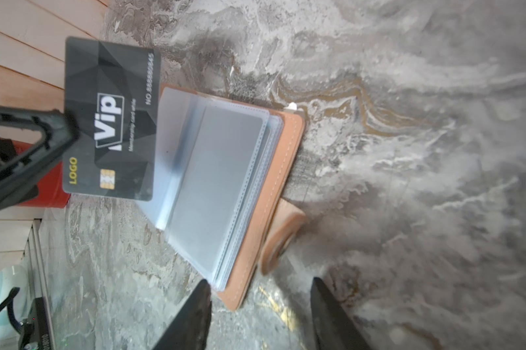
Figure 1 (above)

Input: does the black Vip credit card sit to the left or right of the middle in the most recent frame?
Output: left
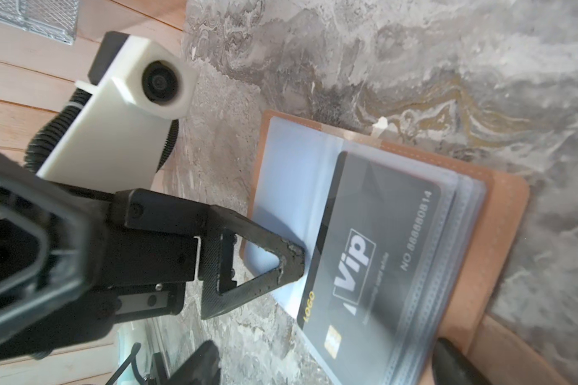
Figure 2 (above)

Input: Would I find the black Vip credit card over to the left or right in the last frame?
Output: right
